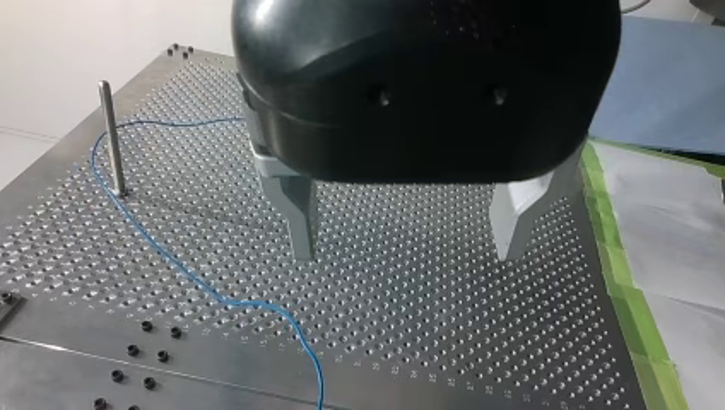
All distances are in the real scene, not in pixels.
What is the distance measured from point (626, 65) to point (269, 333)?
1.092m

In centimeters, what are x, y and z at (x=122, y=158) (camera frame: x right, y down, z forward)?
(-34.9, -9.0, 73.9)

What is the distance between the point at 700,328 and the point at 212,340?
601 mm

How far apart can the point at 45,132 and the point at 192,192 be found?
4.680 ft

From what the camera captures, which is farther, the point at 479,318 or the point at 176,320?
the point at 479,318

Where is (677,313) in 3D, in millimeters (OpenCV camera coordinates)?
(406, 121, 685)

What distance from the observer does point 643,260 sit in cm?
76.7

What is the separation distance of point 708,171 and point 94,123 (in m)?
1.119

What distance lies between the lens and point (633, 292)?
2.298 feet

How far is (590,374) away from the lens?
0.581 meters

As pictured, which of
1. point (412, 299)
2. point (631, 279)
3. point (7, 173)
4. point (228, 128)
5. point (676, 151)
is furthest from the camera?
point (7, 173)

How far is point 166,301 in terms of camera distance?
55.9 cm

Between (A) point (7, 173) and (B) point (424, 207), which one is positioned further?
(A) point (7, 173)

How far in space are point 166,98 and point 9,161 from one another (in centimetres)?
117.3

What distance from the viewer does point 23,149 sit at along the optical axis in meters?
1.765

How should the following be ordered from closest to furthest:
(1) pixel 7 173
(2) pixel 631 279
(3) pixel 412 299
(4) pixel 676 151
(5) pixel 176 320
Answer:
(5) pixel 176 320 → (3) pixel 412 299 → (2) pixel 631 279 → (4) pixel 676 151 → (1) pixel 7 173

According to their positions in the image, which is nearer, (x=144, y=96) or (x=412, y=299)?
(x=412, y=299)

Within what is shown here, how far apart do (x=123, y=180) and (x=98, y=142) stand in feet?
0.401

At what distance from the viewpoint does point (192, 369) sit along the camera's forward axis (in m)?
0.502

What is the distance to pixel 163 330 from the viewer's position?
530 millimetres

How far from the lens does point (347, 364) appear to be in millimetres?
537

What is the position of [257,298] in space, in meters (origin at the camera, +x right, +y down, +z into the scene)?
(-0.125, 0.087, 0.585)

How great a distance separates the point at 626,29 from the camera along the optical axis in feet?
4.285
